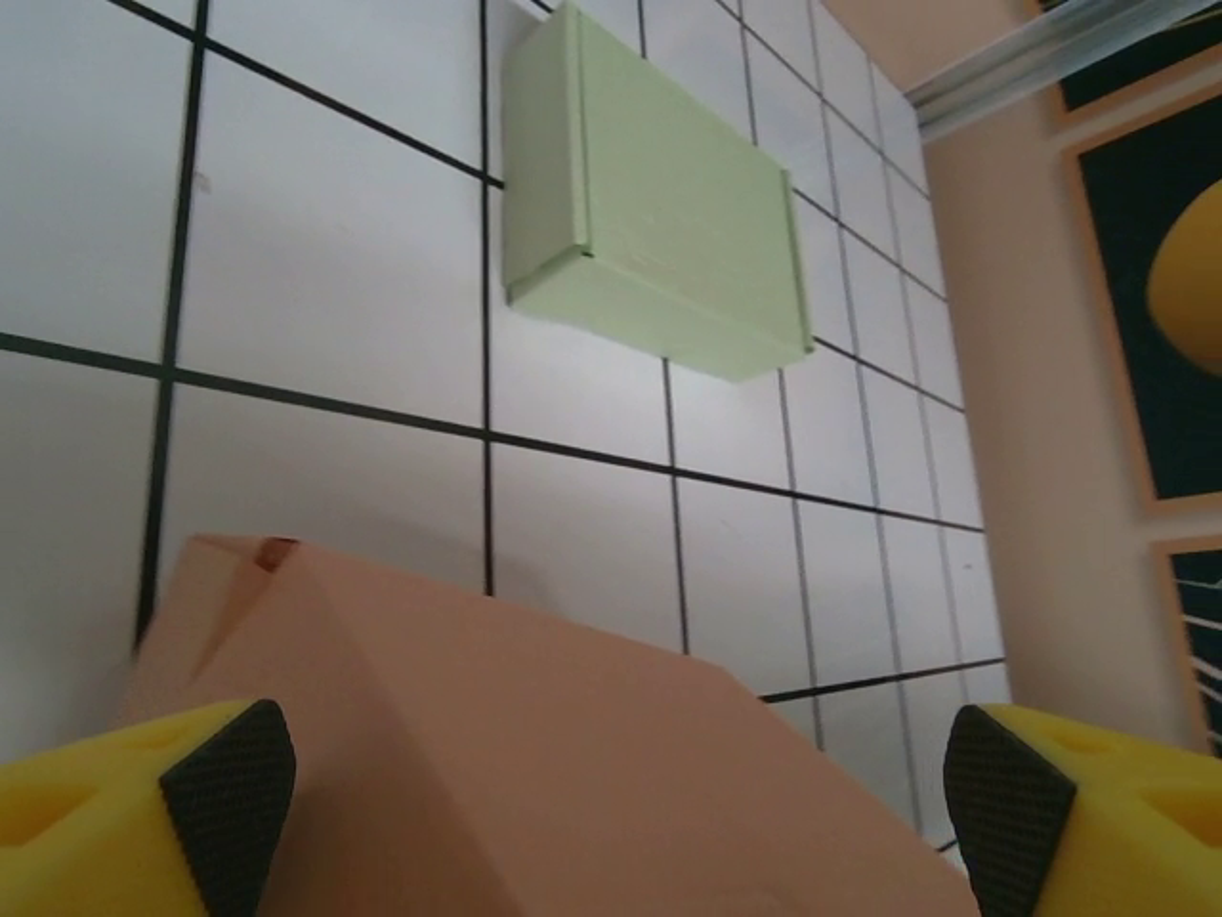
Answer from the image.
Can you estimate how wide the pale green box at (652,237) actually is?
Best guess: 16.3 cm.
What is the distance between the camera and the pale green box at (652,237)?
About 28.1 cm.
